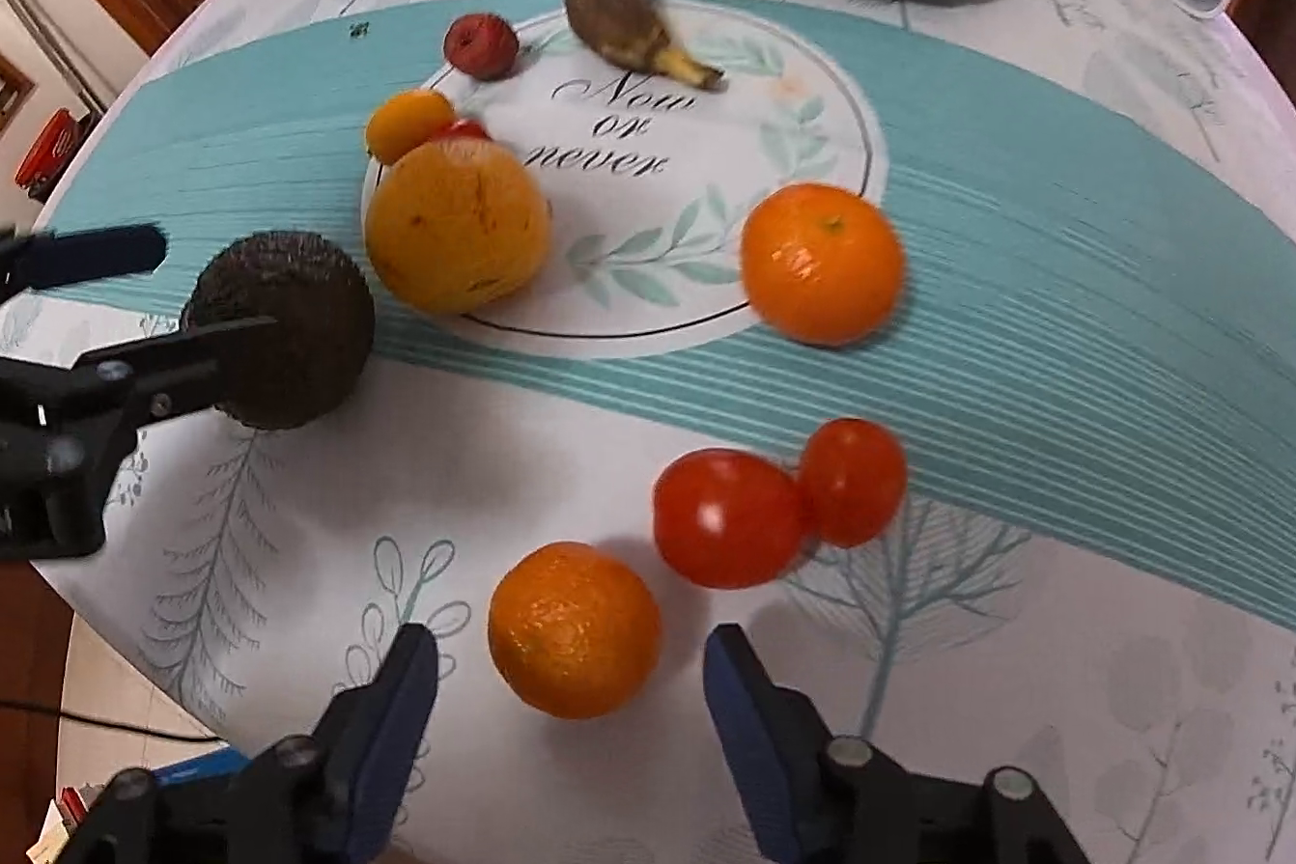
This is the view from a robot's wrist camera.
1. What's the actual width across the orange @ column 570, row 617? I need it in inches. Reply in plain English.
Best guess: 1.5 inches.
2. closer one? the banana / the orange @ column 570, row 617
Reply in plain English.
It looks like the orange is nearer.
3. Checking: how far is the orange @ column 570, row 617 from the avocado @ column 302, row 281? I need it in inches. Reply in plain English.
About 4.4 inches apart.
